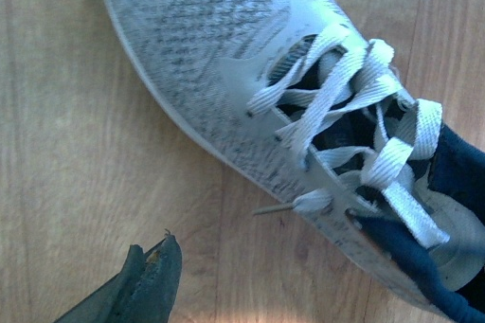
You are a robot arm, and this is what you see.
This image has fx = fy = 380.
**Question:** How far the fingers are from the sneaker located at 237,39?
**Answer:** Right now, the sneaker located at 237,39 is 87 mm from the gripper tips.

